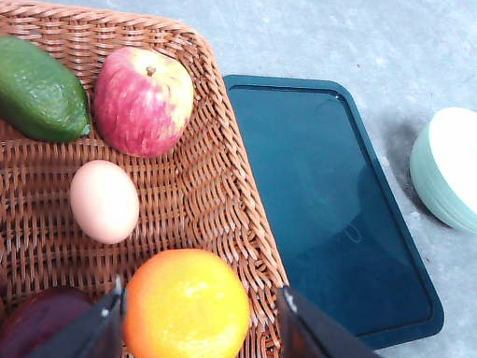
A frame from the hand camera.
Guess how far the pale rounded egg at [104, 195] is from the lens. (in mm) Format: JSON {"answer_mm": 268}
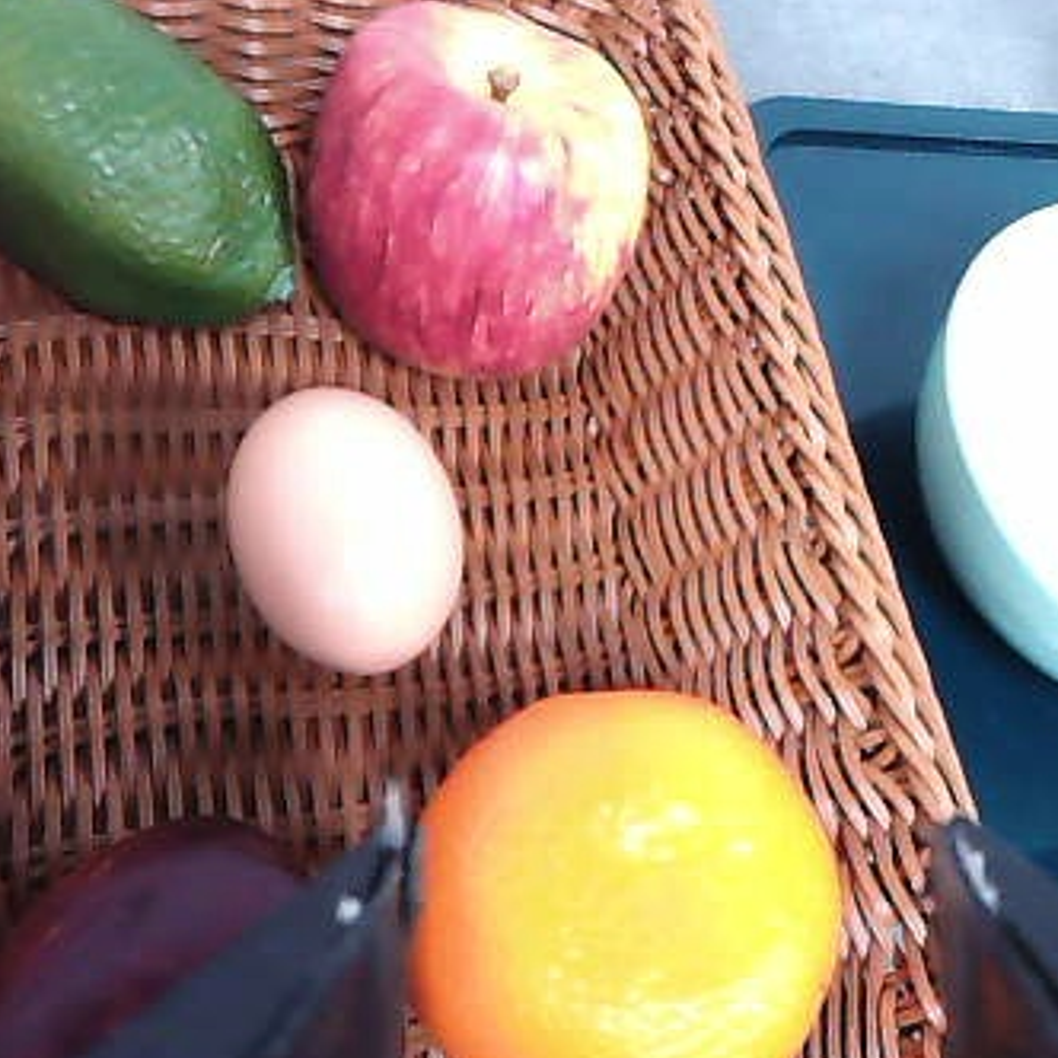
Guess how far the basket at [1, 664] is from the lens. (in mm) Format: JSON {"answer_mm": 273}
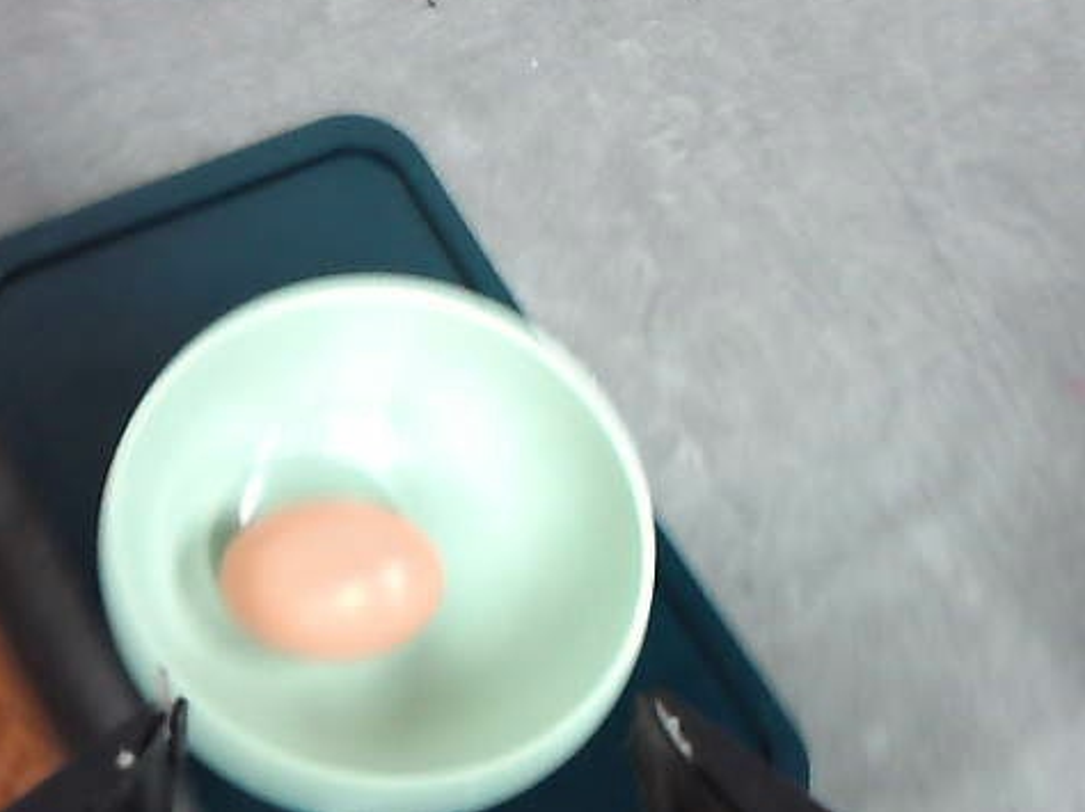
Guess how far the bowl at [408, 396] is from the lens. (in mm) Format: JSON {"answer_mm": 308}
